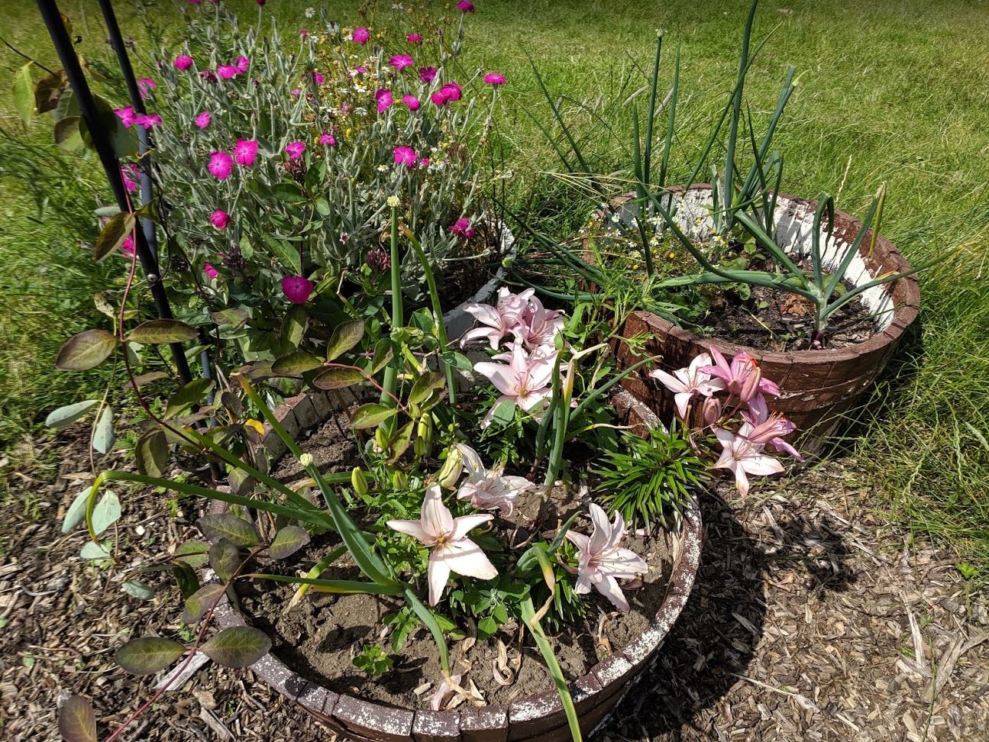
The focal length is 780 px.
Of the pair the spot at pixel (585, 476) and the spot at pixel (68, 287), the one farther out is the spot at pixel (68, 287).
The wooden barrel planter at (795, 369) sits one hundred thirty-two centimetres from the camera.
Measured from the camera, the spot at pixel (97, 604) is one hundred twenty-nine centimetres away.
